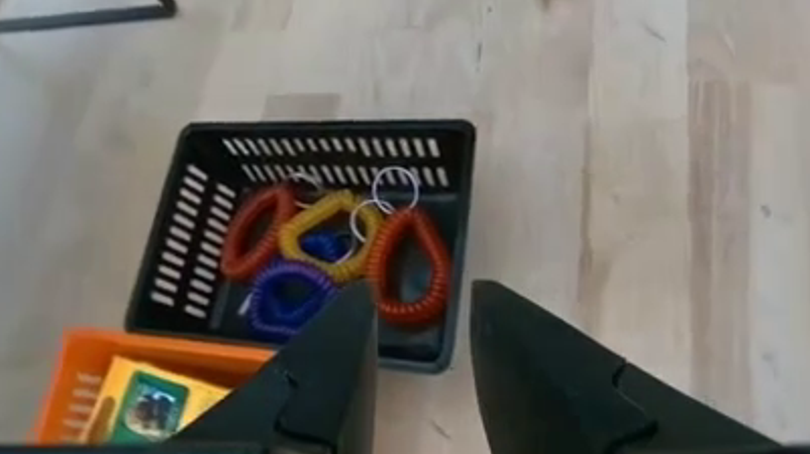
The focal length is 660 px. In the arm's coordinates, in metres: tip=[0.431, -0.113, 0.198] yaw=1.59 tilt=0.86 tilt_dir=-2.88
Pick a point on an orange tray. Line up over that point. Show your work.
Orange tray: pixel (221, 364)
Going straight down, the gripper lands at: (507, 442)
Error right in the image ~ -0.116 m
Error up in the image ~ 0.030 m
Image right, in the arm's axes = (cos(yaw), sin(yaw)) = (cos(1.59), sin(1.59)) = (-0.019, 1.000)
Image up, in the arm's axes = (-sin(yaw), cos(yaw)) = (-1.000, -0.019)
Move = error right * image right + error up * image up = -0.116 * (-0.019, 1.000) + 0.030 * (-1.000, -0.019) = (-0.028, -0.117) m
Goal = tip + move = (0.431, -0.113) + (-0.028, -0.117) = (0.403, -0.230) m
Distance to move = sqrt((-0.028)**2 + (-0.117)**2) = 0.120 m
Lined up already (within 0.02 m)? 0.120 >= 0.02, so no
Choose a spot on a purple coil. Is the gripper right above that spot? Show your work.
Purple coil: pixel (279, 315)
Going straight down, the gripper lands at: (507, 442)
Error right in the image ~ -0.104 m
Error up in the image ~ 0.060 m
Image right, in the arm's axes = (cos(yaw), sin(yaw)) = (cos(1.59), sin(1.59)) = (-0.019, 1.000)
Image up, in the arm's axes = (-sin(yaw), cos(yaw)) = (-1.000, -0.019)
Move = error right * image right + error up * image up = -0.104 * (-0.019, 1.000) + 0.060 * (-1.000, -0.019) = (-0.058, -0.105) m
Goal = tip + move = (0.431, -0.113) + (-0.058, -0.105) = (0.373, -0.218) m
Distance to move = sqrt((-0.058)**2 + (-0.105)**2) = 0.120 m
Lined up (within 0.02 m)? 0.120 >= 0.02, so no
